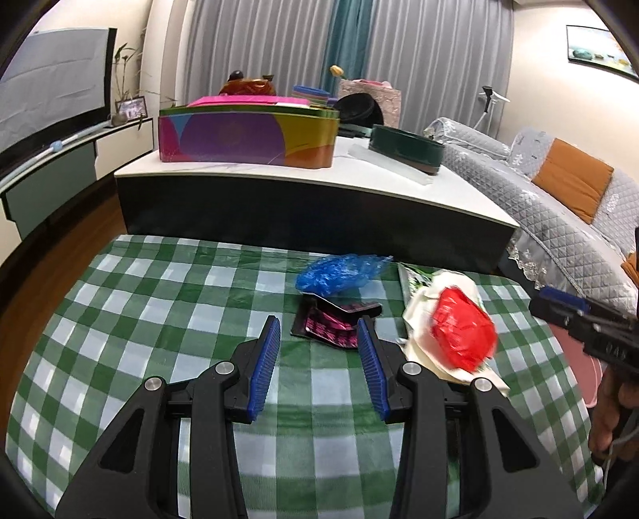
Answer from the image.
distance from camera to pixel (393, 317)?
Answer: 0.250 metres.
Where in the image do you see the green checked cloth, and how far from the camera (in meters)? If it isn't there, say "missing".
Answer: (168, 304), 0.215 metres
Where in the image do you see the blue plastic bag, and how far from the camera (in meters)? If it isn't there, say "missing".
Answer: (340, 274), 0.227 metres
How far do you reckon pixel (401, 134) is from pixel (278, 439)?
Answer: 0.423 metres.
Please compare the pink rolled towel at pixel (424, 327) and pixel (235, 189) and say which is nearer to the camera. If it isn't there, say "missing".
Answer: missing
